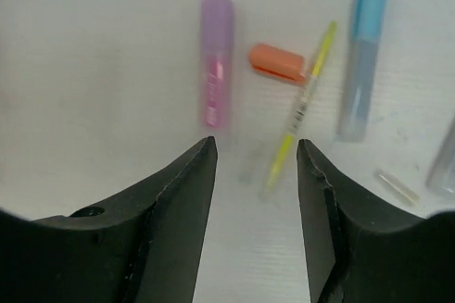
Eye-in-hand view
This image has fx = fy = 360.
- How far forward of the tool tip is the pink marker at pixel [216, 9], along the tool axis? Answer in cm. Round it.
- ~15 cm
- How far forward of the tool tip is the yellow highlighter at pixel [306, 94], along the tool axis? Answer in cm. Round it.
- ~10 cm
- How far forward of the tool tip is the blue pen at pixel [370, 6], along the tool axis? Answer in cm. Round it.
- ~14 cm
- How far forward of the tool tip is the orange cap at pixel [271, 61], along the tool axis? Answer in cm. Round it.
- ~11 cm
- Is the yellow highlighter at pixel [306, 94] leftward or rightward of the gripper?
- Right
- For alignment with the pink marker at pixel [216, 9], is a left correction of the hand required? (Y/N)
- Y
